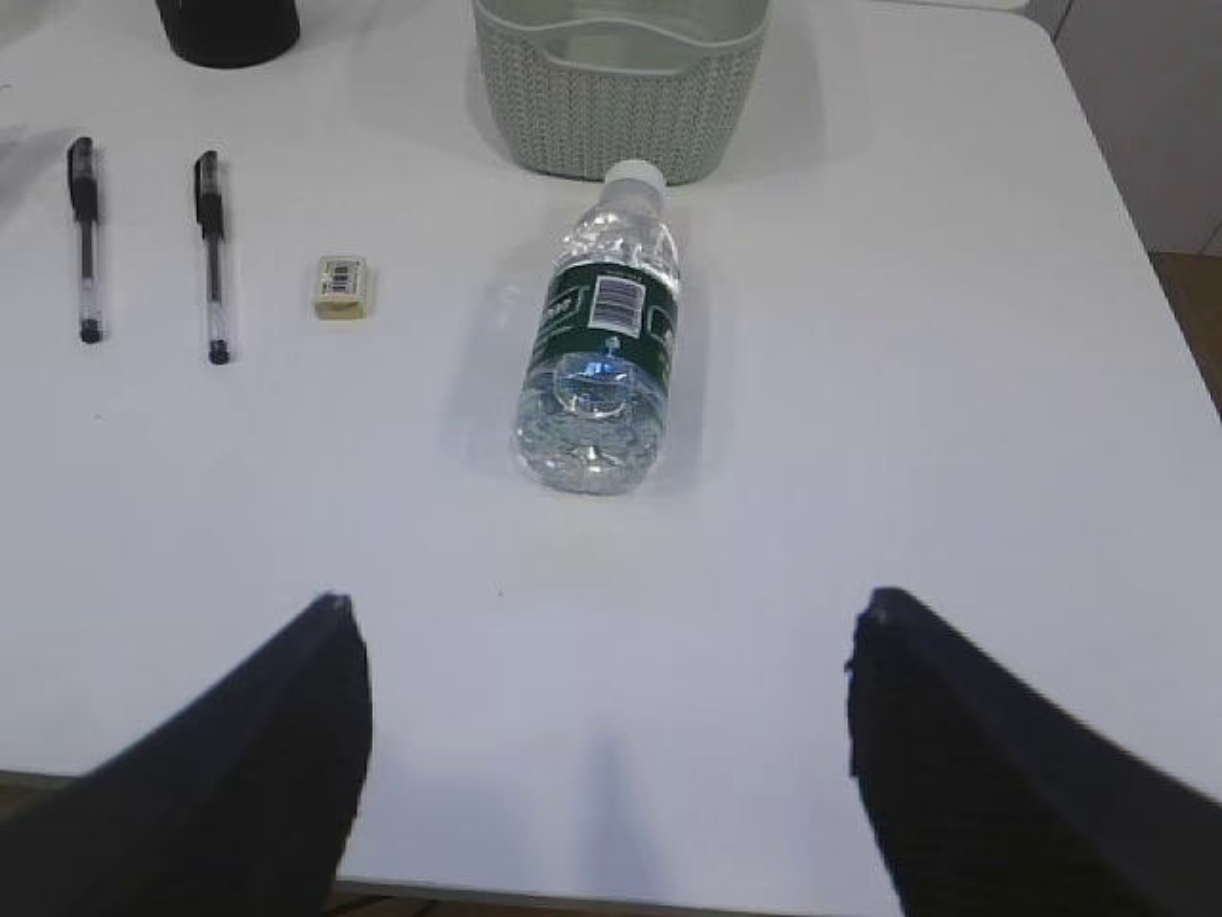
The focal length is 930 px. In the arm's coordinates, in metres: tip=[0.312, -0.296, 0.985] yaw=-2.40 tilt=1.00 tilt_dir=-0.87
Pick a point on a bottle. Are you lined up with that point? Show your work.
Bottle: pixel (592, 402)
Going straight down, the gripper lands at: (557, 866)
Error right in the image: about 0.011 m
Error up in the image: about 0.157 m
Image right, in the arm's axes = (cos(yaw), sin(yaw)) = (cos(-2.40), sin(-2.40)) = (-0.737, -0.675)
Image up, in the arm's axes = (-sin(yaw), cos(yaw)) = (0.675, -0.737)
Move = error right * image right + error up * image up = 0.011 * (-0.737, -0.675) + 0.157 * (0.675, -0.737) = (0.098, -0.123) m
Target = tip + move = (0.312, -0.296) + (0.098, -0.123) = (0.410, -0.419) m
Distance to move = sqrt(0.098^2 + (-0.123)^2) = 0.157 m
Lined up (within 0.02 m)? 0.157 >= 0.02, so no
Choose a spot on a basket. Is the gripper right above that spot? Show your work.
Basket: pixel (596, 85)
Going straight down, the gripper lands at: (557, 866)
Error right in the image: about 0.013 m
Error up in the image: about 0.345 m
Image right, in the arm's axes = (cos(yaw), sin(yaw)) = (cos(-2.40), sin(-2.40)) = (-0.737, -0.675)
Image up, in the arm's axes = (-sin(yaw), cos(yaw)) = (0.675, -0.737)
Move = error right * image right + error up * image up = 0.013 * (-0.737, -0.675) + 0.345 * (0.675, -0.737) = (0.223, -0.263) m
Target = tip + move = (0.312, -0.296) + (0.223, -0.263) = (0.535, -0.559) m
Distance to move = sqrt(0.223^2 + (-0.263)^2) = 0.345 m
Lined up (within 0.02 m)? 0.345 >= 0.02, so no
